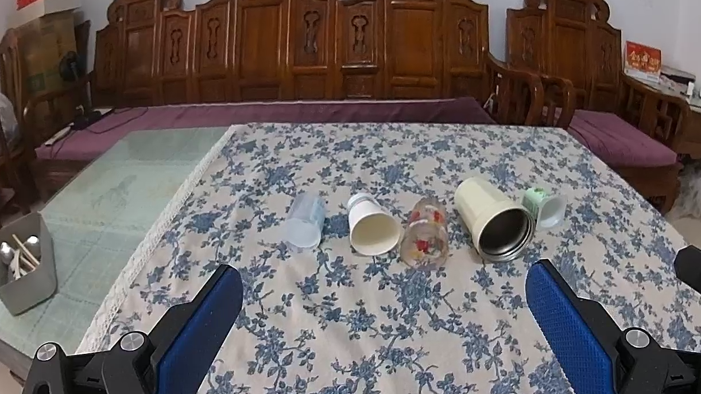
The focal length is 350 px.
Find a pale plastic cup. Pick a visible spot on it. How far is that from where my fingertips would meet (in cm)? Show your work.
Where the fingertips would meet: pixel (384, 257), depth ≈ 13.1 cm
Pale plastic cup: pixel (304, 222), depth ≈ 47.9 cm
Forward = object depth - fingertip depth = 47.9 - 13.1 = 34.8 cm
Right of the fingertips ≈ -11.2 cm
Down from the fingertips ≈ 4.4 cm
Straight-line distance = √(forward² + right² + down²) = √(34.8² + (-11.2)² + 4.4²) = 36.8 cm
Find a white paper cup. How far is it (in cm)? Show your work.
Position in the image: (374, 230)
Edge pixels: (351, 243), (384, 210)
Apparent size = √((384 - 351)² + (243 - 210)²) = 47 px
Actual size ≈ 6.6 cm
Distance = focal length × actual size / apparent size = 350 × 6.6 / 47 = 49.1 cm
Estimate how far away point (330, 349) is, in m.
0.347
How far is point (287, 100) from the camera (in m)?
1.548
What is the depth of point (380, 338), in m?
0.367
